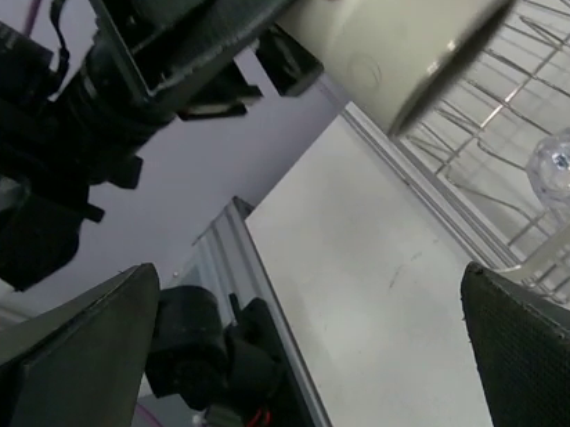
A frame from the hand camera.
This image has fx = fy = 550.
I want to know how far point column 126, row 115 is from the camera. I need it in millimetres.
288 mm
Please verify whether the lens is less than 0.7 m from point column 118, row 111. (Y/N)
Y
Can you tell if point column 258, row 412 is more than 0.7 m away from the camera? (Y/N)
N
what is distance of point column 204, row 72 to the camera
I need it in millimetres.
225 mm
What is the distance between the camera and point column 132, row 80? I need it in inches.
9.1 in
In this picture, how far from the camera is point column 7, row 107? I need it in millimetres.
288 mm
